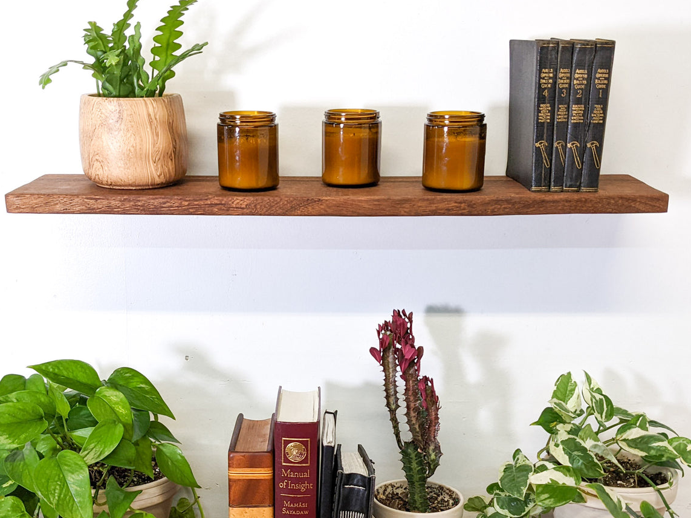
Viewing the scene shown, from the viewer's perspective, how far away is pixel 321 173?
1.13 metres

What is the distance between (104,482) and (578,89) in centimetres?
82

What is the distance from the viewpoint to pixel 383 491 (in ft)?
3.66

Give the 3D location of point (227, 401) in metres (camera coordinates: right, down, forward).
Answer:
(-0.19, 0.23, 1.19)

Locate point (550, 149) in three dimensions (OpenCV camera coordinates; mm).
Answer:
(268, -143, 990)

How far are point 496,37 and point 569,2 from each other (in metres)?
0.11

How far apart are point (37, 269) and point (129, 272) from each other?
0.14 metres

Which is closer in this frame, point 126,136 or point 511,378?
point 126,136

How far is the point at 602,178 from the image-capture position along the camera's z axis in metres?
1.11

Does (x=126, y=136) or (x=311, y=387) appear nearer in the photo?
(x=126, y=136)

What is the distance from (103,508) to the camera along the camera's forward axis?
100 cm

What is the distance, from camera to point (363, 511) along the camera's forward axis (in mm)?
982

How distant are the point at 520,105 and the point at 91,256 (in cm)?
67

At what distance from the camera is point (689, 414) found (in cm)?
121

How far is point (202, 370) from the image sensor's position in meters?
1.18

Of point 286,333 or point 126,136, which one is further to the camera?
point 286,333

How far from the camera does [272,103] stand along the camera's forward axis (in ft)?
3.66

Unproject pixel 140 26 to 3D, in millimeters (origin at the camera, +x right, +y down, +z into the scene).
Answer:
(-279, -316, 1021)

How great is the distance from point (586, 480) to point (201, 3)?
2.84 feet

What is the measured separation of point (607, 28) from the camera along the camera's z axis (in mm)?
1105

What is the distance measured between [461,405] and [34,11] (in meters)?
0.87
